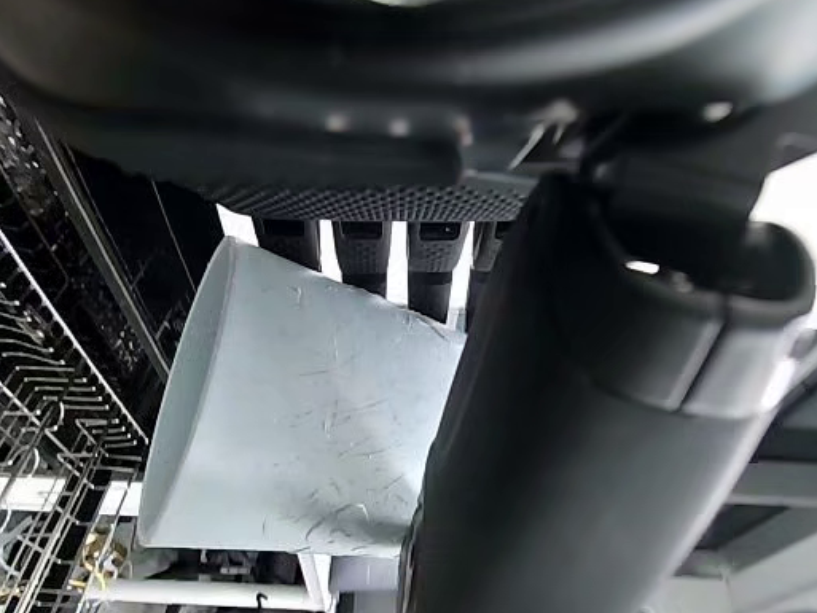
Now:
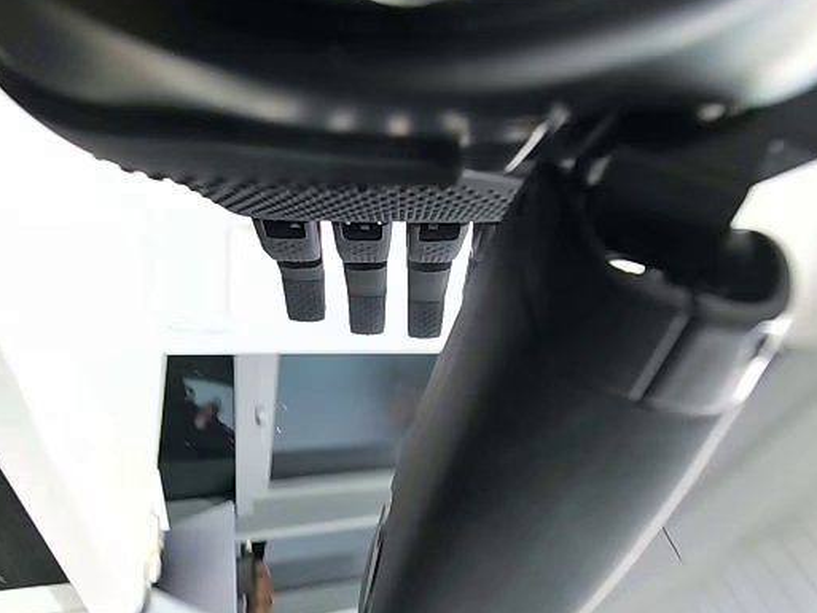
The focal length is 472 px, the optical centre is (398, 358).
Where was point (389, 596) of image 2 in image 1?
on the gripper
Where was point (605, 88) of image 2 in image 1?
on the gripper
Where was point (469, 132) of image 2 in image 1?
on the gripper
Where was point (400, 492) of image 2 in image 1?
on the gripper
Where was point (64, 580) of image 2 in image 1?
hidden
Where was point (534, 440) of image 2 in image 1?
on the gripper
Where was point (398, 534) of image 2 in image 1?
on the gripper
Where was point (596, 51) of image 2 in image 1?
on the gripper
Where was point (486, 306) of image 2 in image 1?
on the gripper
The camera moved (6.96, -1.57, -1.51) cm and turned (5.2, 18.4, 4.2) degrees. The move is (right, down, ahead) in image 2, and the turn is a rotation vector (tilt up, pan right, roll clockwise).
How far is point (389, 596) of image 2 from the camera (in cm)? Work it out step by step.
In image 1: it moves with the camera, so can't triangulate
Depth ≈ 6.6 cm
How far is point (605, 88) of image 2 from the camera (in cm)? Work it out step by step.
In image 1: it moves with the camera, so can't triangulate
Depth ≈ 4.2 cm
